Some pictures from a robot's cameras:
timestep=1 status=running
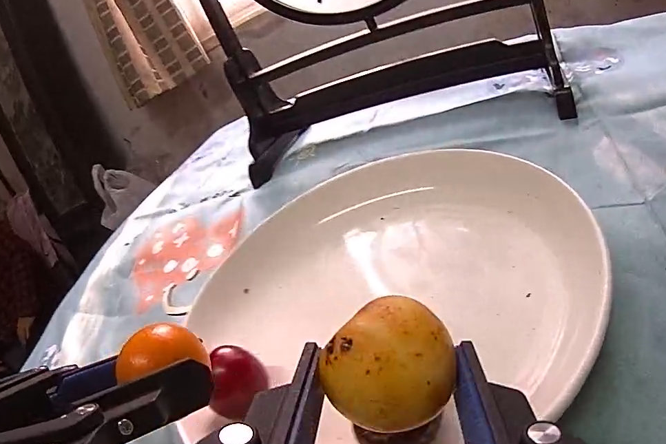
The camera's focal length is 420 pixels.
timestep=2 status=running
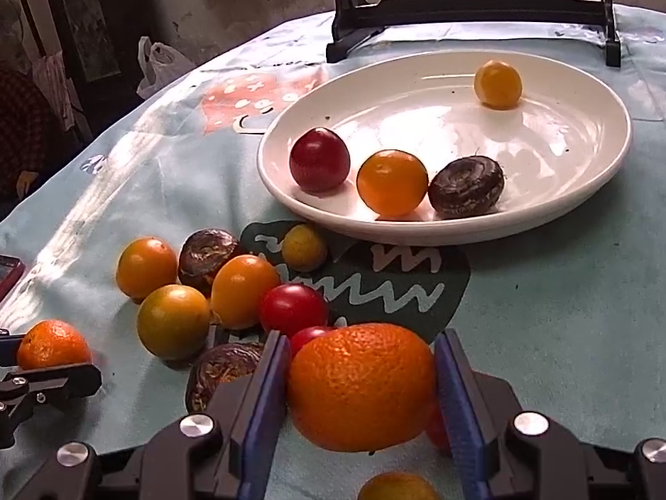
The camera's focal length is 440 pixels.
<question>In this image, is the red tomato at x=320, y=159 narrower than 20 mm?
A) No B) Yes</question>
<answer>A</answer>
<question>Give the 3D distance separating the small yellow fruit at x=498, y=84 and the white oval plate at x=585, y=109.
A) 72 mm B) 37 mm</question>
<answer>A</answer>
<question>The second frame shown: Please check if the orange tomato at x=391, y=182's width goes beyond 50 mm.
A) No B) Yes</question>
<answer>A</answer>
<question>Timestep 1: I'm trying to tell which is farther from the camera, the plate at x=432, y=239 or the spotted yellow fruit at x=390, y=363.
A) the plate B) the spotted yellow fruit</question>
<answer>A</answer>
